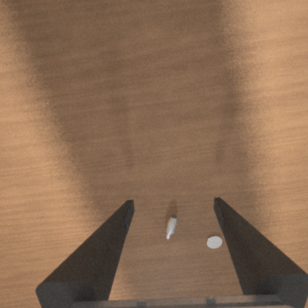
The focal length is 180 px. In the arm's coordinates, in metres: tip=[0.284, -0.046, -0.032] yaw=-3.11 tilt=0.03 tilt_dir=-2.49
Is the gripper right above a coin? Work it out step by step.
Coin: pixel (214, 242)
Where the gripper would land: (173, 194)
Error right in the picture ≈ 0.051 m
Error up in the picture ≈ -0.070 m
Picture right, in the arm's axes = (cos(yaw), sin(yaw)) = (cos(-3.11), sin(-3.11)) = (-1.000, -0.032)
Picture up, in the arm's axes = (-sin(yaw), cos(yaw)) = (0.032, -1.000)
Move = error right * picture right + error up * picture up = 0.051 * (-1.000, -0.032) + (-0.070) * (0.032, -1.000) = (-0.053, 0.068) m
New position = tip + move = (0.284, -0.046) + (-0.053, 0.068) = (0.231, 0.022) m
Length of the move = sqrt((-0.053)^2 + 0.068^2) = 0.086 m
Lined up (within 0.02 m)? 0.086 >= 0.02, so no
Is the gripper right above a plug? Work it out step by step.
Plug: pixel (170, 225)
Where the gripper would land: (173, 194)
Error right in the picture ≈ -0.004 m
Error up in the picture ≈ -0.034 m
Picture right, in the arm's axes = (cos(yaw), sin(yaw)) = (cos(-3.11), sin(-3.11)) = (-1.000, -0.032)
Picture up, in the arm's axes = (-sin(yaw), cos(yaw)) = (0.032, -1.000)
Move = error right * picture right + error up * picture up = -0.004 * (-1.000, -0.032) + (-0.034) * (0.032, -1.000) = (0.003, 0.034) m
New position = tip + move = (0.284, -0.046) + (0.003, 0.034) = (0.287, -0.012) m
Length of the move = sqrt(0.003^2 + 0.034^2) = 0.034 m
Lined up (within 0.02 m)? 0.034 >= 0.02, so no
